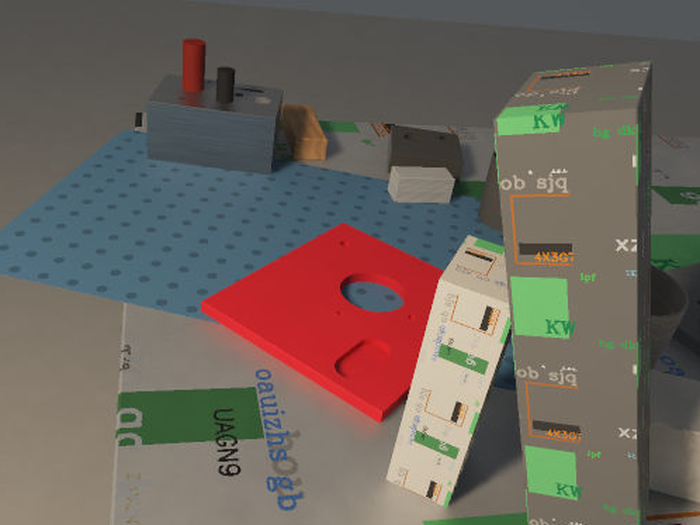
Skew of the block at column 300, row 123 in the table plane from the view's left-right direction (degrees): 78°
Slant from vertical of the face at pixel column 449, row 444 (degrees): 0°
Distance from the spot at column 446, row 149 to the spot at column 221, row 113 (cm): 24 cm
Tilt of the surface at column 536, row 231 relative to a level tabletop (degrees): 90°
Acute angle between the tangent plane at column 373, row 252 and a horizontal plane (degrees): 0°
